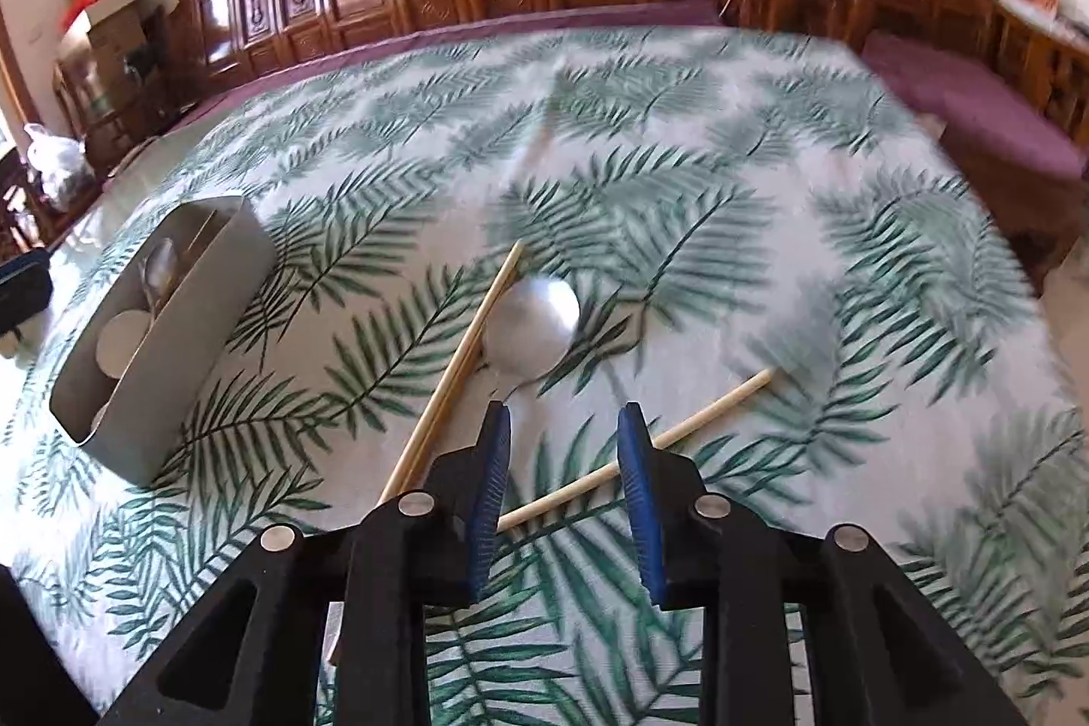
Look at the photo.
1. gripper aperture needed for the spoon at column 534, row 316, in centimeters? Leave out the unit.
5.1
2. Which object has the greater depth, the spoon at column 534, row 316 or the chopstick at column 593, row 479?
spoon
